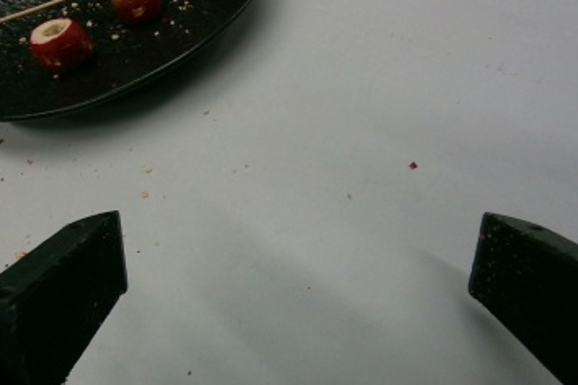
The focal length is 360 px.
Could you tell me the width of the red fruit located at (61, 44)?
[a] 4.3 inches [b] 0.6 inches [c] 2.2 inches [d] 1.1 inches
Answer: d
